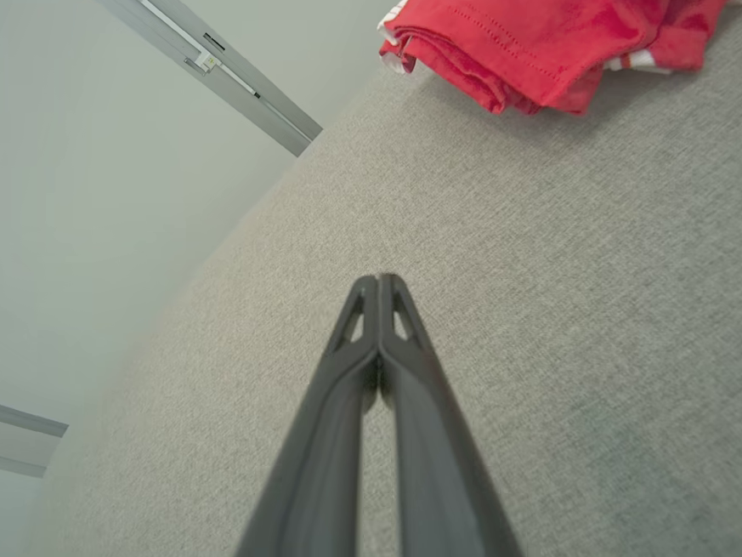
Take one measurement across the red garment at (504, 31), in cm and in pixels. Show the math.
Actual size ~ 14.5 cm
Edges: (391, 31), (713, 31)
Size in pixels = 713 - 391 = 322 px
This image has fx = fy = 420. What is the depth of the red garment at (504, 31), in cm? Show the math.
Depth = focal length * actual size / size in pixels = 420 * 14.5 / 322 = 18.9 cm
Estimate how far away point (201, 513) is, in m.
0.249
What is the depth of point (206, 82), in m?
0.633
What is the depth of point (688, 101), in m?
0.162
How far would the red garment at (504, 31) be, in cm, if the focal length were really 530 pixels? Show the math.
Depth = focal length * actual size / size in pixels = 530 * 14.5 / 322 = 23.9 cm
